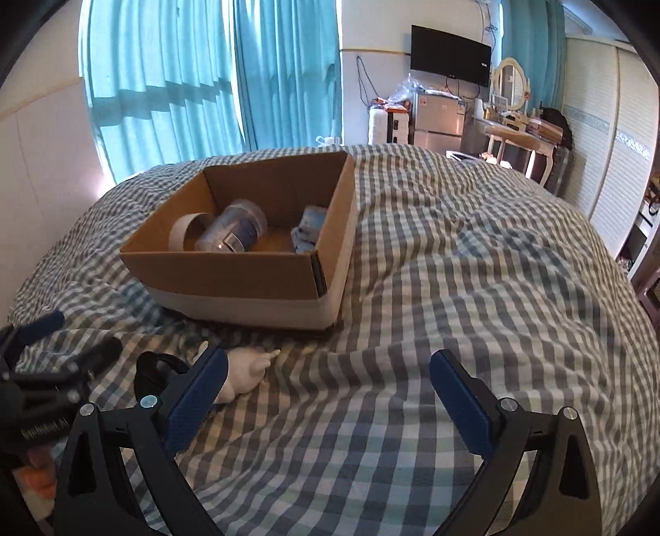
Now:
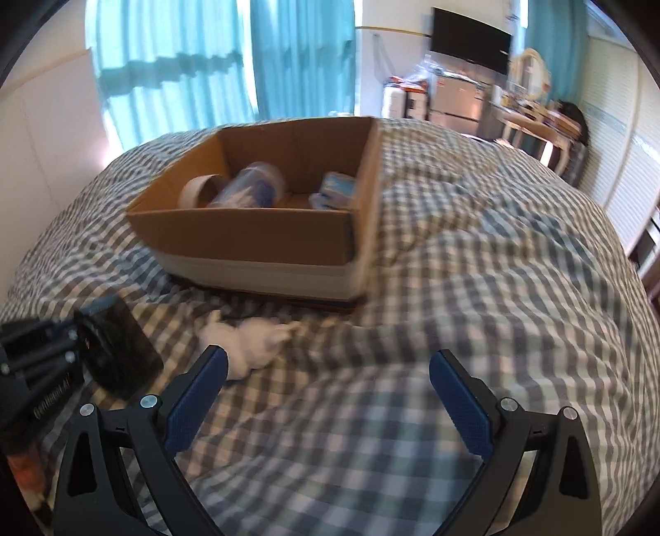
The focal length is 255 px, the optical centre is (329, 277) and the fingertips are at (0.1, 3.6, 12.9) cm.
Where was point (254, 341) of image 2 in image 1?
[241, 369]
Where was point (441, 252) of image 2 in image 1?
[413, 278]
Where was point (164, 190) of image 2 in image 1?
[155, 229]
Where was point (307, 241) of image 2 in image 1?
[279, 280]
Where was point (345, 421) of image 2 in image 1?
[322, 437]
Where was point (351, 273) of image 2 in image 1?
[324, 306]
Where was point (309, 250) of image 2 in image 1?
[282, 288]
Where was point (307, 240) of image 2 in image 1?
[280, 280]
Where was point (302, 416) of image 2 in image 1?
[284, 434]
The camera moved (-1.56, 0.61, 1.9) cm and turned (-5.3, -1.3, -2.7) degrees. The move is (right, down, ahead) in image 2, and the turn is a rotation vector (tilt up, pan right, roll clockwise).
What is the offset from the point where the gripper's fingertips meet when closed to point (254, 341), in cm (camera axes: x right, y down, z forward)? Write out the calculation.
Match in image 1: (241, 369)
Lens distortion: small
Corrected for the turn = (241, 369) rotated by (5.3, 1.3, 2.7) degrees = (246, 339)
Parallax in x = 246 - 254 = -8 px, too small to triangulate
Depth by eye ≈ 17.4 cm
Right of the camera ≈ -5.4 cm
Down from the camera ≈ 4.6 cm
From the fingertips = (right, down, depth) - fingertips = (-5.4, 4.6, 17.4) - (0.1, 3.6, 12.9) = (-5.5, 1.0, 4.5) cm
Would the fingertips close on that exact spot? no
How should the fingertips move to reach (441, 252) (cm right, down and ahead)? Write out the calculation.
Match in image 1: (413, 278)
Lens distortion: too large to triangulate
Depth by eye ≈ 22.1 cm
Right of the camera ≈ 10.4 cm
Down from the camera ≈ -2.3 cm
From the fingertips = (right, down, depth) - fingertips = (10.4, -2.3, 22.1) - (0.1, 3.6, 12.9) = (10.3, -5.9, 9.2) cm
Would the fingertips close on that exact spot? no
